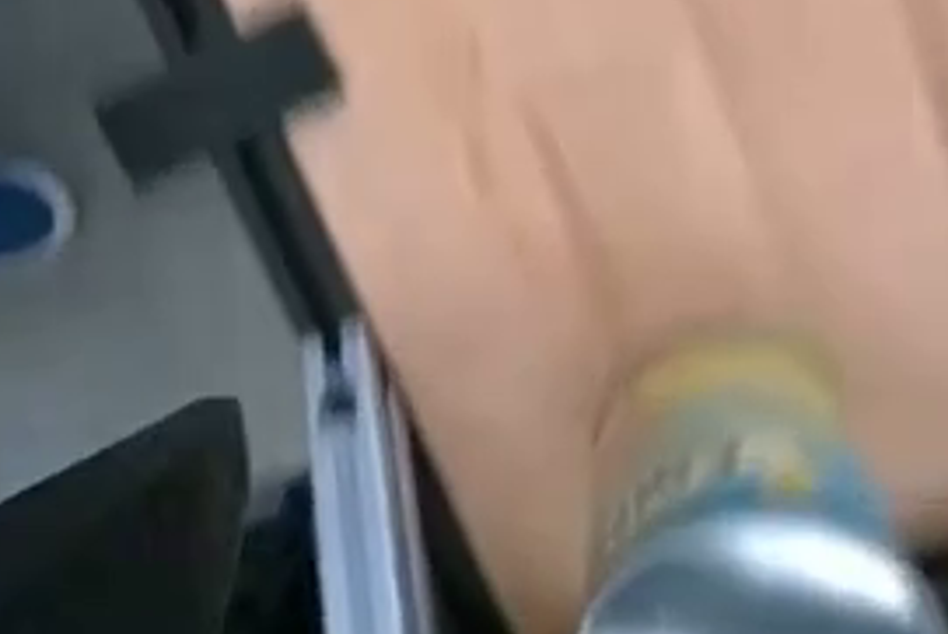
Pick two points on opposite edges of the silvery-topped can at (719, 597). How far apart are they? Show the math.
Physical size ~ 6.2 cm
Edges: (588, 592), (941, 606)
Size in the image = sqrt((941 - 588)**2 + (606 - 592)**2) = 353 px
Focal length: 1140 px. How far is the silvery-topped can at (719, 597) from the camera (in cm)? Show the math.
Distance from the camera = focal length * physical size / size in the image = 1140 * 6.2 / 353 = 20.0 cm
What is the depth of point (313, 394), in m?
0.296
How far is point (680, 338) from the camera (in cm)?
29.2
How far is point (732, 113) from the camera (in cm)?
27.5
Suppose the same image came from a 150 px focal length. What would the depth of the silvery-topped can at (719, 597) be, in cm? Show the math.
Distance from the camera = focal length * physical size / size in the image = 150 * 6.2 / 353 = 2.6 cm
